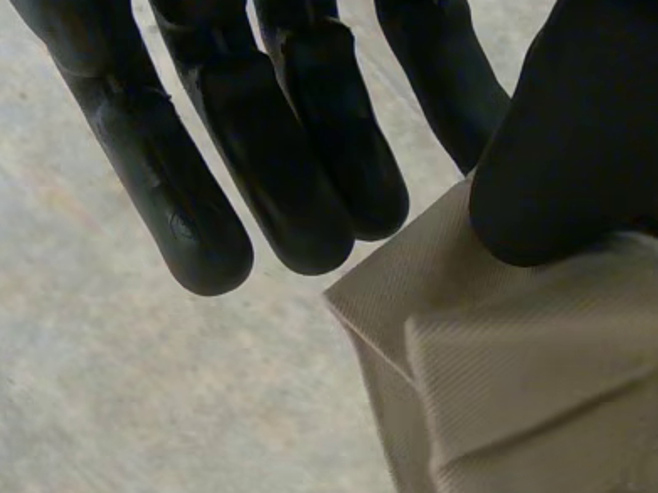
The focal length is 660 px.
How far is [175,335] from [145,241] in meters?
0.09

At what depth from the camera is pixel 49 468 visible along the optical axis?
0.62 m

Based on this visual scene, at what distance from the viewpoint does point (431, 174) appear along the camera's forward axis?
2.013ft

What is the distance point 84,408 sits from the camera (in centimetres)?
61.8

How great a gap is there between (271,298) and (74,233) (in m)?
0.18

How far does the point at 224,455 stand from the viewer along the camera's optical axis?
0.62 metres

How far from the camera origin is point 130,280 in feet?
2.02

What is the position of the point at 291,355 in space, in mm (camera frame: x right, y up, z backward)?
(-34, -102, -617)

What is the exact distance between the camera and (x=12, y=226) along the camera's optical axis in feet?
2.02

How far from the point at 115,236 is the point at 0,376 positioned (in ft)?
0.54

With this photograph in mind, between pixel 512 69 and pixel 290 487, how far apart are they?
0.44 m

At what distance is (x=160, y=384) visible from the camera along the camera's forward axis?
617 millimetres

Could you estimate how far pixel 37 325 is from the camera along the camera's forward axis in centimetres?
61.7

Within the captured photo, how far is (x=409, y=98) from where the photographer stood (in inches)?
24.10

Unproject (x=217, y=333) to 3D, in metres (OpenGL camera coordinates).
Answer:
(-0.101, -0.081, -0.616)

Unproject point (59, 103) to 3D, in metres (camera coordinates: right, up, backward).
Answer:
(-0.238, 0.127, -0.613)

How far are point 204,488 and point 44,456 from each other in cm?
14.8
